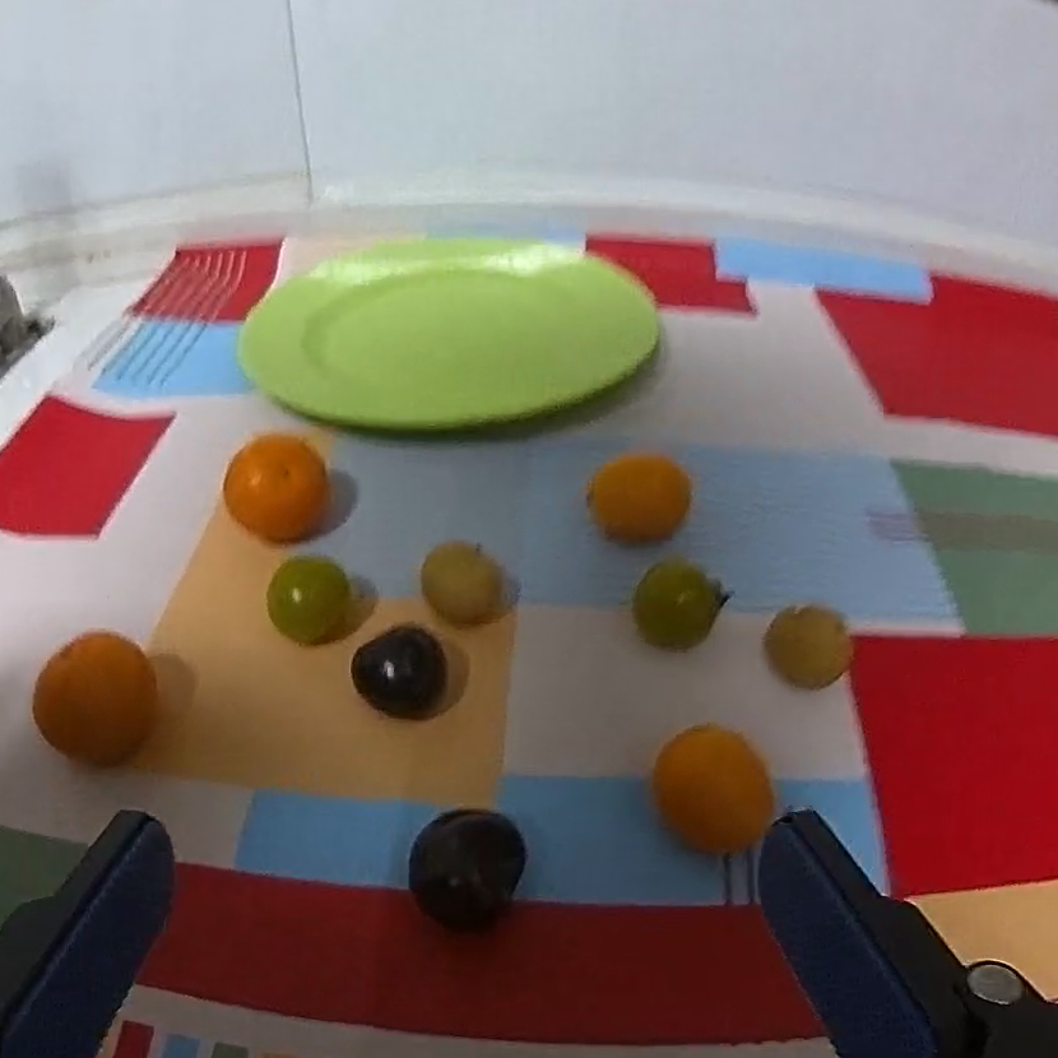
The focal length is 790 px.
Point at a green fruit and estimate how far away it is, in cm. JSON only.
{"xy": [310, 599], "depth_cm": 24.7}
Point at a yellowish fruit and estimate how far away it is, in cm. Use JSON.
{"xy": [462, 583], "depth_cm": 25.0}
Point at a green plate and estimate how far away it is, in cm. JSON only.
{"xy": [448, 334], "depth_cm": 40.4}
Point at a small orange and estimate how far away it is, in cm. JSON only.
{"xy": [710, 785], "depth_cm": 18.7}
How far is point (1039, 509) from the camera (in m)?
0.30
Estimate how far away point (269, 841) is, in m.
0.21
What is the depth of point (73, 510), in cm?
31.8
